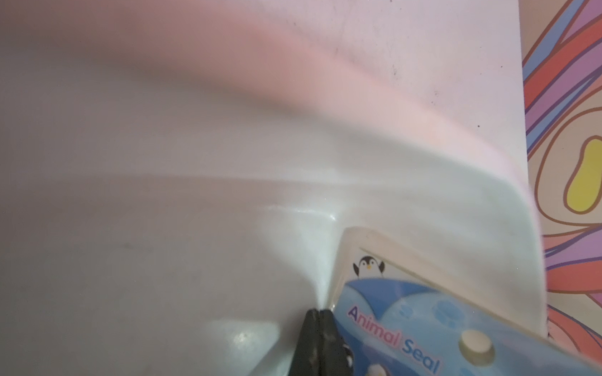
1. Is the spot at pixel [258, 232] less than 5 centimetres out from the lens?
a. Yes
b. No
b.
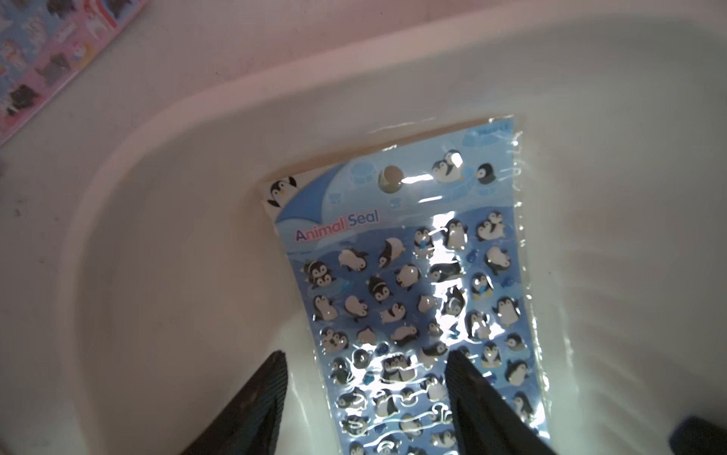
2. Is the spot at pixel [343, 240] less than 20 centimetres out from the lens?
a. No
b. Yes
b.
